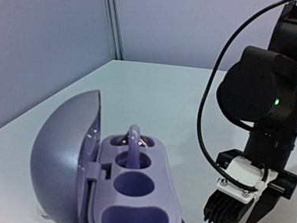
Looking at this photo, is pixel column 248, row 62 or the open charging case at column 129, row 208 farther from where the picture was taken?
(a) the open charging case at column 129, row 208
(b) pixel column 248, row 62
(b) pixel column 248, row 62
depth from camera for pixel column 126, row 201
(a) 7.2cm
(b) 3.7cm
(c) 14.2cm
(a) 7.2cm
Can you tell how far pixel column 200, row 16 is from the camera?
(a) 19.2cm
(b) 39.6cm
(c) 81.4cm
(c) 81.4cm
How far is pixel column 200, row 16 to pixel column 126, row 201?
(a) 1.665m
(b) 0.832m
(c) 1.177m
(b) 0.832m
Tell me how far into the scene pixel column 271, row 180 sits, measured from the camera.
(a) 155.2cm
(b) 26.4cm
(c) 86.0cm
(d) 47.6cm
(b) 26.4cm
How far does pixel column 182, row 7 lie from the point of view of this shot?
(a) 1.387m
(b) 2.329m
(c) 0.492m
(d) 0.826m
(d) 0.826m
